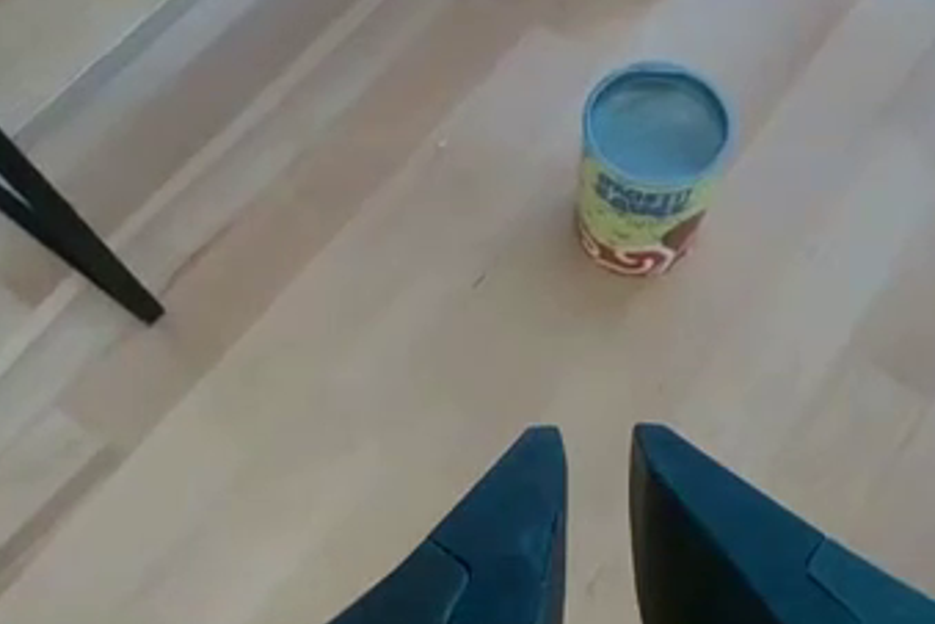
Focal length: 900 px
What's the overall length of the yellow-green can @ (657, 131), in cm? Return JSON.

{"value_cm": 9.8}

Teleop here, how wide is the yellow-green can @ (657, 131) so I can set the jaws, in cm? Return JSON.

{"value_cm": 5.6}

